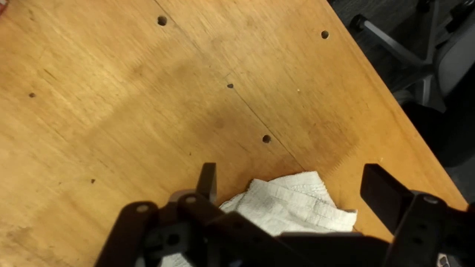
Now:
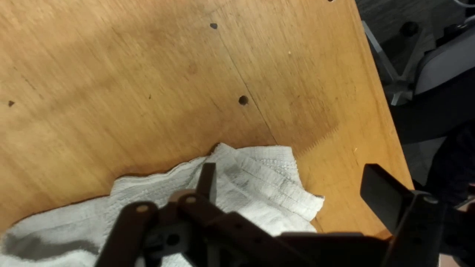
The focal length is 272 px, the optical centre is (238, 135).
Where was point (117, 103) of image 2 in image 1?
[167, 164]
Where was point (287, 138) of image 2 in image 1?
[312, 162]
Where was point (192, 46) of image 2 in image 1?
[216, 106]
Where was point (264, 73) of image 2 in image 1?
[279, 113]
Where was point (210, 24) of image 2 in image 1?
[227, 85]
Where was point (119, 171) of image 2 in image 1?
hidden
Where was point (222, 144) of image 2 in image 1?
[255, 179]
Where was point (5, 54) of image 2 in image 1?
[85, 146]
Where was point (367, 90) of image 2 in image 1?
[379, 104]
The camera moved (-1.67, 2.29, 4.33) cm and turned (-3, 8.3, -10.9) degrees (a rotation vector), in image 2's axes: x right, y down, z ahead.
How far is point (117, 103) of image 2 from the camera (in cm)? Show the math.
In image 1: (167, 164)
Lens distortion: small
Corrected for the turn = (167, 164) rotated by (3, -8.3, 10.9) degrees = (120, 132)
Disparity in y = 132 − 103 = 29 px
Pixels from centre = 132 − 135 = -3 px
Depth = (focal length × move down − pixels from centre × move ahead) ÷ disparity = (272 × 2.29 − (-3) × 4.33) ÷ 29 = (622.88 − (-12.99)) ÷ 29 = 635.87 ÷ 29 = 21.9 cm
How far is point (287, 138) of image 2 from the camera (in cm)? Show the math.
In image 1: (312, 162)
Lens distortion: small
Corrected for the turn = (312, 162) rotated by (3, -8.3, 10.9) degrees = (266, 157)
Disparity in x = 266 − 287 = -21 px
Pixels from centre = 266 − 238 = 28 px
Depth = (focal length × move right − pixels from centre × move ahead) ÷ disparity = (272 × (-1.67) − 28 × 4.33) ÷ (-21) = (-454.24 − 121.24) ÷ (-21) = -575.48 ÷ (-21) = 27.4 cm
